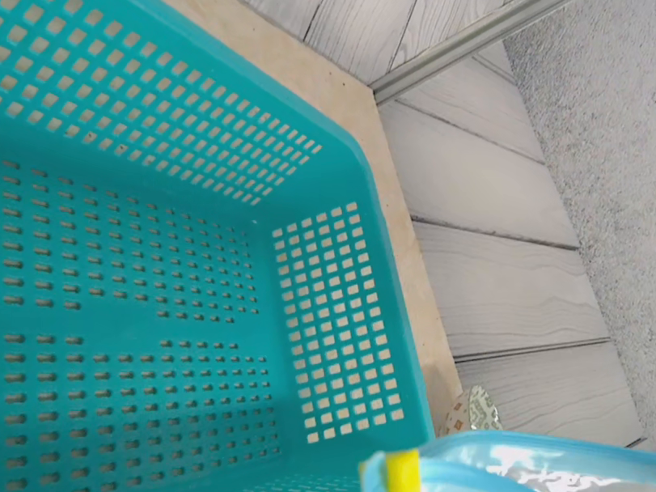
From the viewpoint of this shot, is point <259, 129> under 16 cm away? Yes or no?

no

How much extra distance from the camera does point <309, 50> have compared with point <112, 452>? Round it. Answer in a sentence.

Along the optical axis, point <309, 50> is offset behind point <112, 452> by 37 cm.

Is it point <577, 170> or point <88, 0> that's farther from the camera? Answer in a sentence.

Comparing point <577, 170> with point <88, 0>, the object at greater depth is point <577, 170>.

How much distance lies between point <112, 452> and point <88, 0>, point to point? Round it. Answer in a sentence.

In the real scene, point <112, 452> and point <88, 0> are separated by 21 cm, point to point.

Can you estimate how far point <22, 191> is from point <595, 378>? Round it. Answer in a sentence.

Point <22, 191> lies at a distance from point <595, 378> of about 70 cm.

